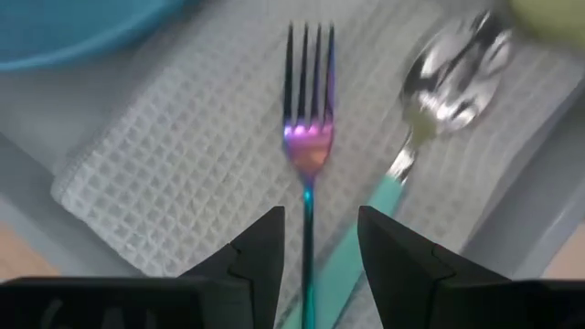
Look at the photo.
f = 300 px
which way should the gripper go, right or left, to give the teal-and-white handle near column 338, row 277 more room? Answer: left
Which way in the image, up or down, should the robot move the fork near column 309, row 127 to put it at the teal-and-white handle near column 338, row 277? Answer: down
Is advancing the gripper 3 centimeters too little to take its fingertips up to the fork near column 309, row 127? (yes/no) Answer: Yes.
